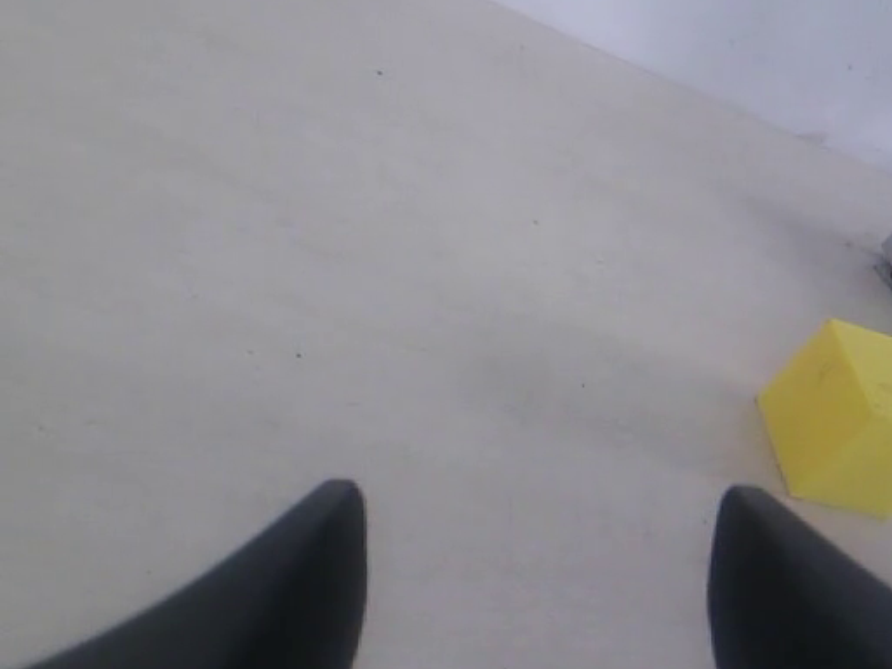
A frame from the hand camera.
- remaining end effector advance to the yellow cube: 21.6 cm
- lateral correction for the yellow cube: right
